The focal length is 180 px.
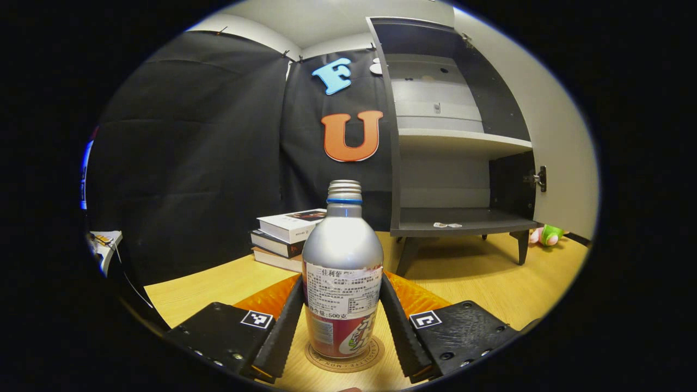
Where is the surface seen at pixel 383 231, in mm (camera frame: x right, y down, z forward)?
(158, 171, 722)

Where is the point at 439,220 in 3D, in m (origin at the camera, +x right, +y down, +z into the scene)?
(0.206, 0.061, 0.347)

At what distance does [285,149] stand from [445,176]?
73.6 centimetres

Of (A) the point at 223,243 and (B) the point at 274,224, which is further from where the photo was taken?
(A) the point at 223,243

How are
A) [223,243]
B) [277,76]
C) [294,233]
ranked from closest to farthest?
[294,233], [223,243], [277,76]

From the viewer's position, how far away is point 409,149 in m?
0.386

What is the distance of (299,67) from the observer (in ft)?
2.743

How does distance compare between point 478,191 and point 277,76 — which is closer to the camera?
point 478,191

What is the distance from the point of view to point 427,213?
0.430 metres

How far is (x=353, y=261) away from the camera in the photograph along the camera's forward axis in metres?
0.093

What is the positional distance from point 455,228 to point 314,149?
28.05 inches

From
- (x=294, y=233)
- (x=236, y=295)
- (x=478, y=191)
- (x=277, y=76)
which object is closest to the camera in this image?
(x=236, y=295)

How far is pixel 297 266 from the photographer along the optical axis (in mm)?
358

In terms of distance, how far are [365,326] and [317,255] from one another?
0.254ft

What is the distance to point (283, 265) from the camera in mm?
369

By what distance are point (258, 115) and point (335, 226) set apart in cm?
87.8

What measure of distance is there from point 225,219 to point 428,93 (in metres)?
0.989

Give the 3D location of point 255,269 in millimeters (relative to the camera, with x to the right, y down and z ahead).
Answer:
(-223, 204, 347)

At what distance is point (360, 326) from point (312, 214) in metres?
0.433

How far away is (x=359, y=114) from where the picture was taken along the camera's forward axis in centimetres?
73.3

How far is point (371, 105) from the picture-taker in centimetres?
72.8

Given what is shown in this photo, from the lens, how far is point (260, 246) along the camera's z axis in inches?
15.67

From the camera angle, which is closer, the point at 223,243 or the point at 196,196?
the point at 196,196
